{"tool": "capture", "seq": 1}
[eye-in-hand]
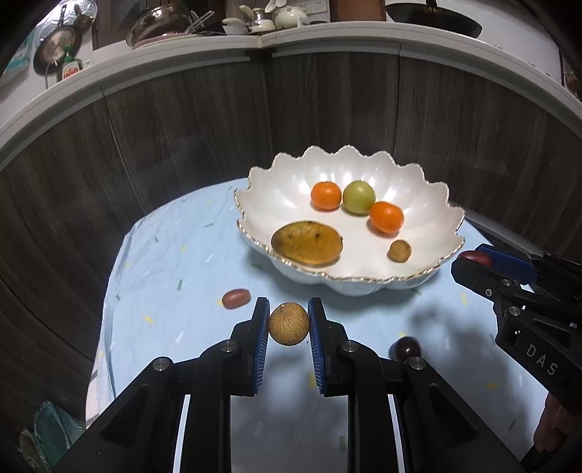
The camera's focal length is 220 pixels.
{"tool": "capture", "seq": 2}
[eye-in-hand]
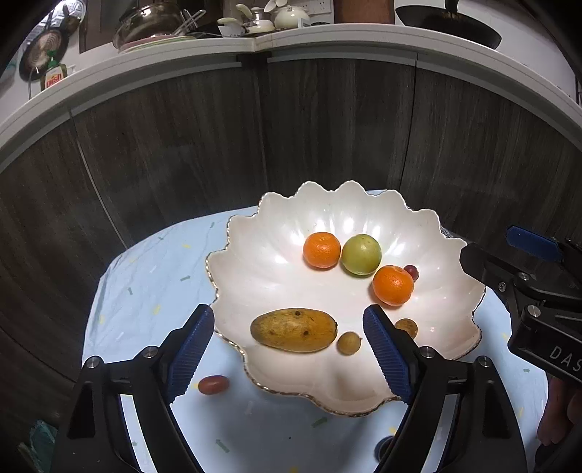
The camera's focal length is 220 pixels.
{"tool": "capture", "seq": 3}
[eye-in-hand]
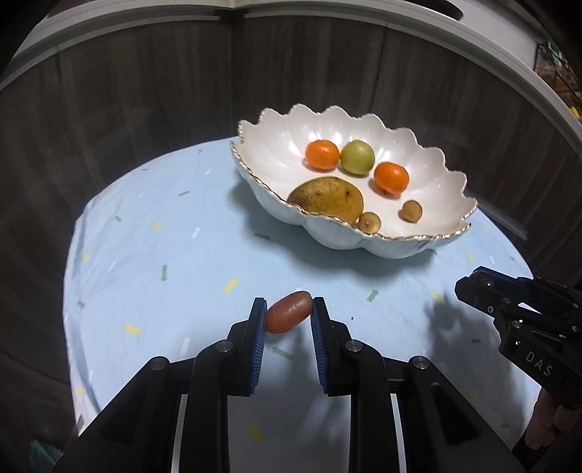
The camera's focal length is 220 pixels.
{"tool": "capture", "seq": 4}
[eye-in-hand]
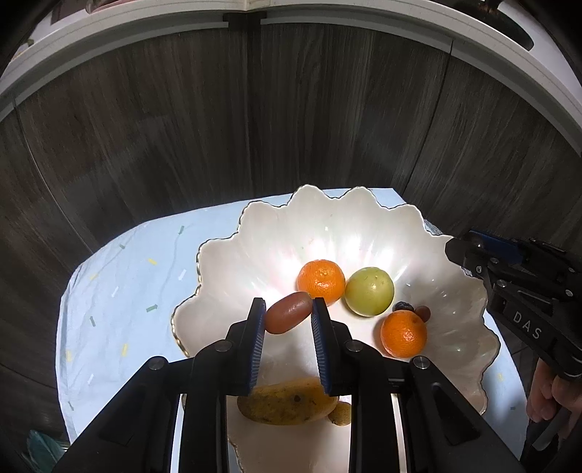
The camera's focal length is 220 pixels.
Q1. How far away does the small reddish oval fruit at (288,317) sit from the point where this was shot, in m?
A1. 0.109

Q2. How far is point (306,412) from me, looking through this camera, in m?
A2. 0.115

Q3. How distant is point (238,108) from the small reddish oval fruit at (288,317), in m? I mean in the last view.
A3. 0.482

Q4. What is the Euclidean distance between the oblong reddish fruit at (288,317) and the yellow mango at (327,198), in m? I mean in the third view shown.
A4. 0.103

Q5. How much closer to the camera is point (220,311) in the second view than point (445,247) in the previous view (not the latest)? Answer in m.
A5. 0.045

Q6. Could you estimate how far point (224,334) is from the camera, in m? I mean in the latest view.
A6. 0.172

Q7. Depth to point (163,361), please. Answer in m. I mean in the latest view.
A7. 0.062

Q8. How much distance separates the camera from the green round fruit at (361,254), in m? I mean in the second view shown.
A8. 0.238

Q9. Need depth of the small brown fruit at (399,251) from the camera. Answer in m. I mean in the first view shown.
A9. 0.229

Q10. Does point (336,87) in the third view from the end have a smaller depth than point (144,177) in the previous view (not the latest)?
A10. no

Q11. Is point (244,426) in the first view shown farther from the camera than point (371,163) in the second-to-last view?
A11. no

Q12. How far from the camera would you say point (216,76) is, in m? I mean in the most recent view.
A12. 0.327

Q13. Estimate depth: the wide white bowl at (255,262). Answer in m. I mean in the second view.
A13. 0.259

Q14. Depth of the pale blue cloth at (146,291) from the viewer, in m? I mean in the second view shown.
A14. 0.258

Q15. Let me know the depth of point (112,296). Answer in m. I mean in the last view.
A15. 0.204

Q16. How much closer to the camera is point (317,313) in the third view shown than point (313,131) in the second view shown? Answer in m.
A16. 0.365

